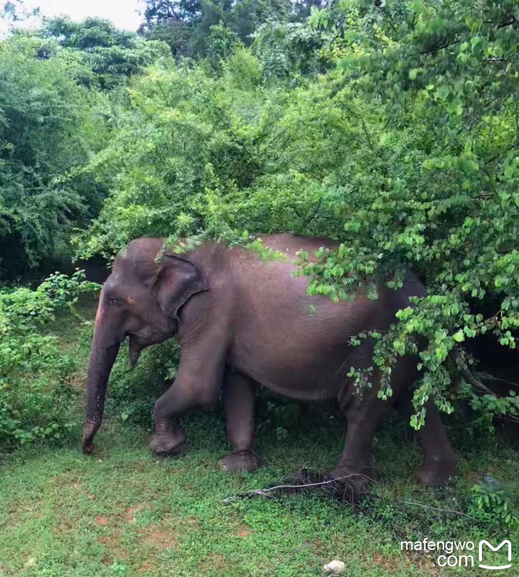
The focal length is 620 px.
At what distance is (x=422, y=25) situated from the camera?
2.82 meters

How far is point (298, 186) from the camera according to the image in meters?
4.85

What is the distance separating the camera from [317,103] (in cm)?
502

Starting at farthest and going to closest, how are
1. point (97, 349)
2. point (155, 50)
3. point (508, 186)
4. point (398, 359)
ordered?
point (155, 50)
point (97, 349)
point (398, 359)
point (508, 186)

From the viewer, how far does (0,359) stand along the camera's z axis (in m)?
4.81

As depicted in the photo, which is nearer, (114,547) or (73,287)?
(114,547)

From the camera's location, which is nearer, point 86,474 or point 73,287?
point 86,474

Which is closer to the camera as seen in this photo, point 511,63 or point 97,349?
point 511,63

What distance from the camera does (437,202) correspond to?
3326mm

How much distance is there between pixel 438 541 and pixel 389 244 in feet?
6.55

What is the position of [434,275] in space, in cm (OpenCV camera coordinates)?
(127, -9, 453)

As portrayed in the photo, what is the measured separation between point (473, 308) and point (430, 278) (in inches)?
36.9

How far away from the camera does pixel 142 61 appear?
21781mm

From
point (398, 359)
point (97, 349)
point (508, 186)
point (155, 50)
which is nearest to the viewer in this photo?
point (508, 186)

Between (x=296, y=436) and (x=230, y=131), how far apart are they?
270cm

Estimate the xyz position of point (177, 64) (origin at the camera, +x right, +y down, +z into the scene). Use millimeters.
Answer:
(-2840, -7800, 21688)

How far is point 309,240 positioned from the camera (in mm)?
4789

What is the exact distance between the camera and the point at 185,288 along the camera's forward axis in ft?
15.8

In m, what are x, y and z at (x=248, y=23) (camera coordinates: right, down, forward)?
(-0.37, -8.93, 21.00)

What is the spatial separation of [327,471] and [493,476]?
1272 millimetres

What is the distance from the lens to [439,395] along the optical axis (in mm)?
3432

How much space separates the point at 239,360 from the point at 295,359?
1.62ft

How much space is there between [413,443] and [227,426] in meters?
1.57
